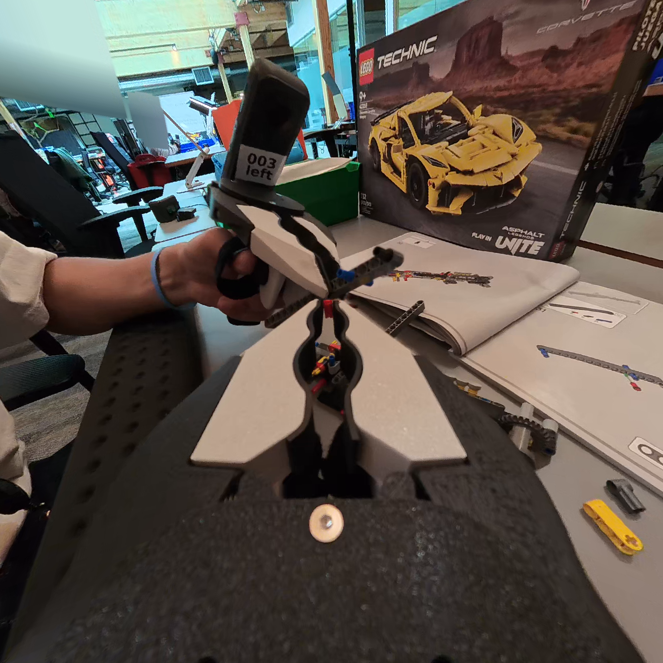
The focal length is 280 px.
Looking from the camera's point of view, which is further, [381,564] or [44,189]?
[44,189]

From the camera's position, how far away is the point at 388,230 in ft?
1.727

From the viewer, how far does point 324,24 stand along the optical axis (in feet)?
13.076

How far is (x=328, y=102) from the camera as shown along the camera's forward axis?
4.469 metres

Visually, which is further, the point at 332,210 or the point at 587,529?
the point at 332,210

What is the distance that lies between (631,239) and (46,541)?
25.67 inches

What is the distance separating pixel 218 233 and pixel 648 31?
38.4 centimetres

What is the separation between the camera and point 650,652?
0.114 meters

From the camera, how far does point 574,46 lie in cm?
24.9

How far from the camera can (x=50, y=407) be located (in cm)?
130.6

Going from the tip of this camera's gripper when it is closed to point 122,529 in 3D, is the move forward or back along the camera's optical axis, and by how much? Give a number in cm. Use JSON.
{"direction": "back", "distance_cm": 10.0}

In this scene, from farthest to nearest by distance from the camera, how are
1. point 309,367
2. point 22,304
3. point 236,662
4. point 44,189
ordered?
1. point 44,189
2. point 22,304
3. point 309,367
4. point 236,662

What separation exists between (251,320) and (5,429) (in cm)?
24.1

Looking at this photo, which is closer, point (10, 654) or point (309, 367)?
point (309, 367)

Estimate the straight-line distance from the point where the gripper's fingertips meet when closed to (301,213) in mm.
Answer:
124

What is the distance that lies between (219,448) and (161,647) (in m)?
0.032

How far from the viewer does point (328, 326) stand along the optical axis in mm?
319

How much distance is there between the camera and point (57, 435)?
116.5 cm

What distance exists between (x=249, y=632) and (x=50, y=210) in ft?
4.908

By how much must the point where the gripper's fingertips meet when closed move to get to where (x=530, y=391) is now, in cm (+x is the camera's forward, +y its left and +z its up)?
(5.9, -15.2, -6.1)

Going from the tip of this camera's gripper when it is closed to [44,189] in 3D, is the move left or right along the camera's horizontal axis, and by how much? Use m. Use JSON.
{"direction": "left", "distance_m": 1.107}

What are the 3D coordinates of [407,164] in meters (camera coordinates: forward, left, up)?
(0.451, -0.124, 0.271)

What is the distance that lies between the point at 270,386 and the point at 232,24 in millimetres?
7552

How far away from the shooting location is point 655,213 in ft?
1.365

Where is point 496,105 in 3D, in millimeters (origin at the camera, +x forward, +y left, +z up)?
(316, -188, 257)

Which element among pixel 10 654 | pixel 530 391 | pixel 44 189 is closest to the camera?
pixel 10 654

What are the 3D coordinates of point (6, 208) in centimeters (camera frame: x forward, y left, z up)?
(196.7, 230.1, 87.0)
